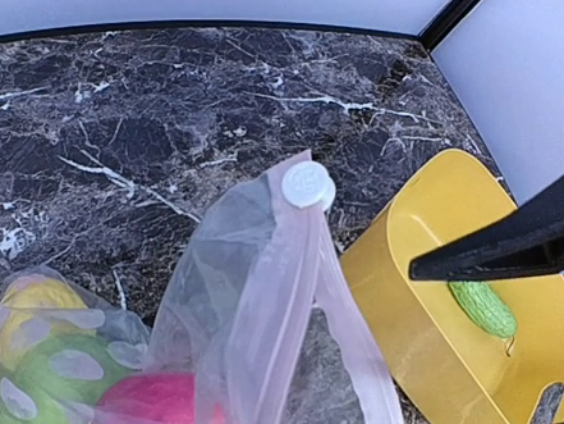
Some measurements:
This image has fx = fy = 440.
Tell me how far into the scene the surface at [28, 136] sits, measured from the camera. (Unit: centimetres)
=> It's about 36.6 cm away.
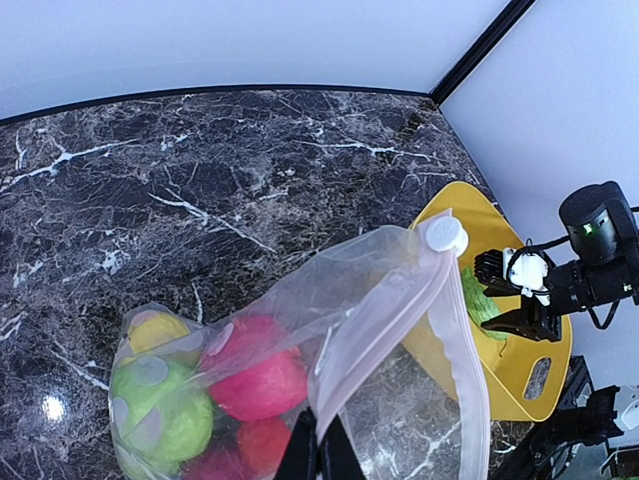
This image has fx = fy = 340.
Tell me how far into the scene the surface at [272, 23] sits, measured from the camera. (Unit: centimetres)
=> It's about 44.2 cm away.
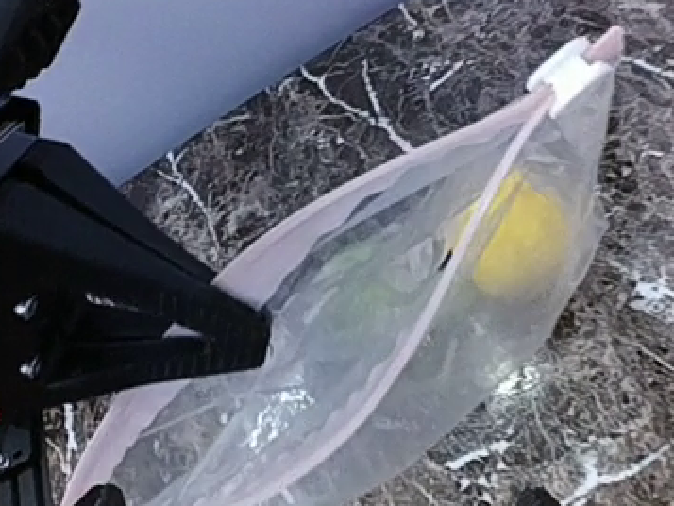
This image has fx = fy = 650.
Tell me how far into the scene the surface at [370, 501] sits, measured from the camera. (Unit: centimetres)
=> It's about 37.3 cm away.
